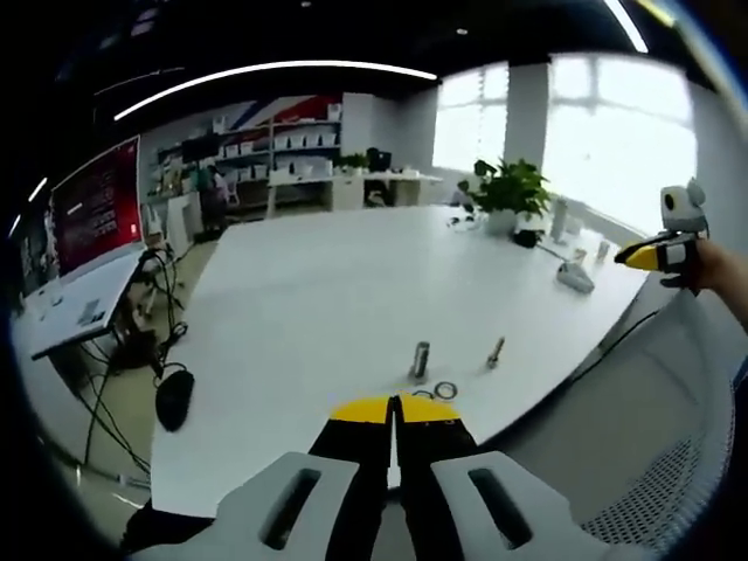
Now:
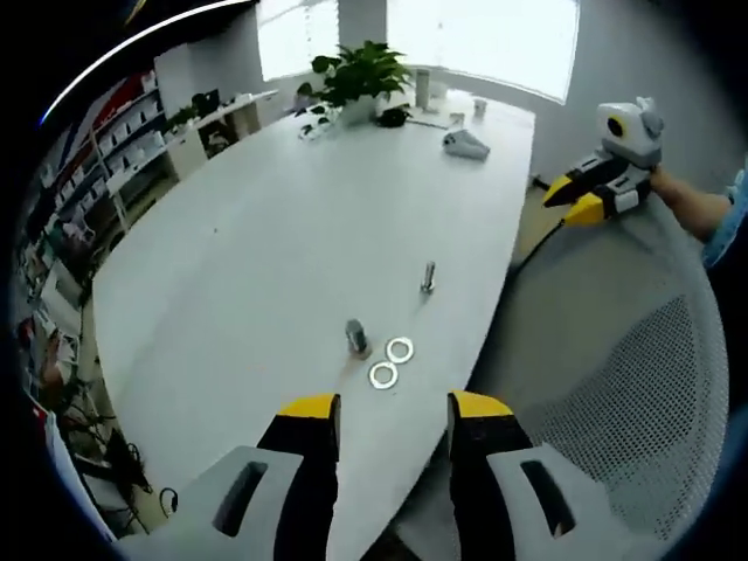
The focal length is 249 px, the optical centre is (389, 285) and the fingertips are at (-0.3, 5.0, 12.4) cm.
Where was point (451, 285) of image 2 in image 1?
[512, 369]
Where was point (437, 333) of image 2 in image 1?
[485, 395]
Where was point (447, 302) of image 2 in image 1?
[504, 378]
